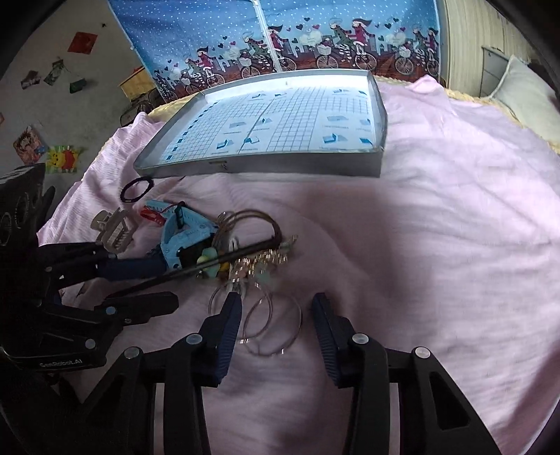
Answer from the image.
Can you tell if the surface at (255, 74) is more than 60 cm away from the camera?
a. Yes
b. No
a
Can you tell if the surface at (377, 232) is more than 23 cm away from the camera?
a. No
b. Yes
a
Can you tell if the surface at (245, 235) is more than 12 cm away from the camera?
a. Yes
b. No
a
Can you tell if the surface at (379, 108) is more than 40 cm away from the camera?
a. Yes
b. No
b
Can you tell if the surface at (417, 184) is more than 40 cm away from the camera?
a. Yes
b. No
b
